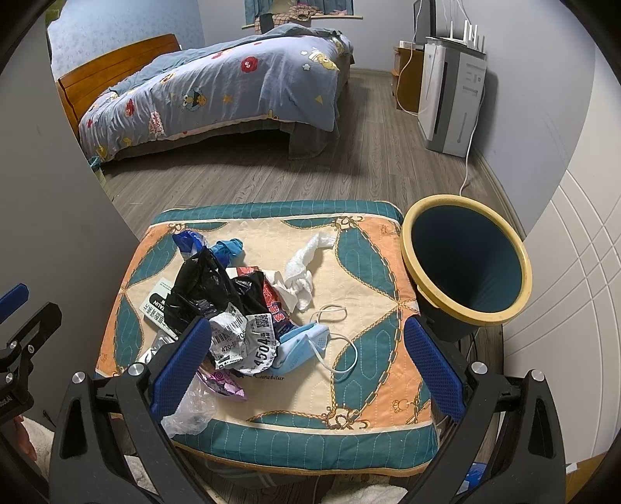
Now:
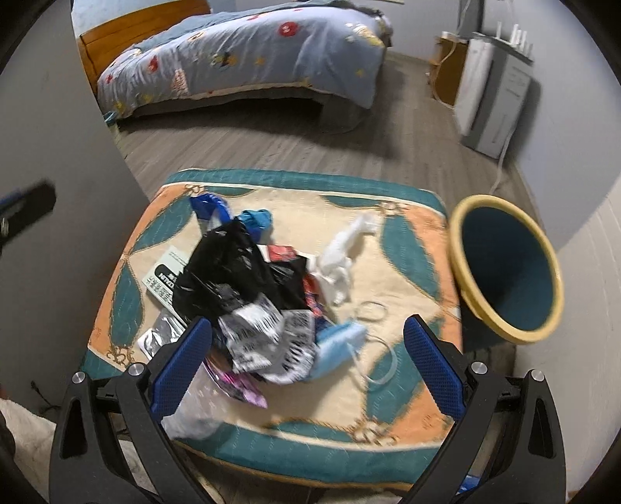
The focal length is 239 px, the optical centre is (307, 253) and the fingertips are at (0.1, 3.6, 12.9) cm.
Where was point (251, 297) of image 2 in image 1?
[223, 307]
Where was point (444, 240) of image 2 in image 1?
[398, 244]
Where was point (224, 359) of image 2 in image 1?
[208, 361]
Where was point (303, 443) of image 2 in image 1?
[284, 432]
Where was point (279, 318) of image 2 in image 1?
[243, 319]
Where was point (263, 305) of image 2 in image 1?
[231, 311]
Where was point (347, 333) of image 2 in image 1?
[309, 333]
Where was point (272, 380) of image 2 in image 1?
[246, 373]
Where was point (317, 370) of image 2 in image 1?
[285, 365]
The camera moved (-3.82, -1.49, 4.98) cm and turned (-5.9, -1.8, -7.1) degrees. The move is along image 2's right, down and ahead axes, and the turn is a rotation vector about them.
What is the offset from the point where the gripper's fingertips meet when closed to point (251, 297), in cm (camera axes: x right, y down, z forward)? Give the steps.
Match in image 1: (223, 307)
Lens distortion: small
Without the rotation = (223, 307) rotated by (5.9, 1.8, 7.1) degrees = (228, 271)
Disparity in y = 271 - 297 = -26 px
Pixels from centre = 271 - 253 = 18 px
Depth = (focal length * move down - pixels from centre * move ahead) / disparity = (239 * (-1.49) - 18 * 4.98) / (-26) = (-356.11 - 89.64) / (-26) = -445.75 / (-26) = 17.1 cm
Right of the camera ~ -4.2 cm
Down from the camera ~ 3.3 cm
From the fingertips = (right, down, depth) - fingertips = (-4.2, 3.3, 17.1) - (0.1, 3.6, 12.9) = (-4.3, -0.3, 4.2) cm
Would closing now pinch that exact spot? no
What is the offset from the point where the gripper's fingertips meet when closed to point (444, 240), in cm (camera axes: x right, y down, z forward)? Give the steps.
Match in image 1: (398, 244)
Lens distortion: too large to triangulate
Depth by eye ~ 30.2 cm
Right of the camera ~ 19.6 cm
Down from the camera ~ -1.8 cm
From the fingertips = (right, down, depth) - fingertips = (19.6, -1.8, 30.2) - (0.1, 3.6, 12.9) = (19.5, -5.4, 17.3) cm
Would closing now pinch that exact spot? no
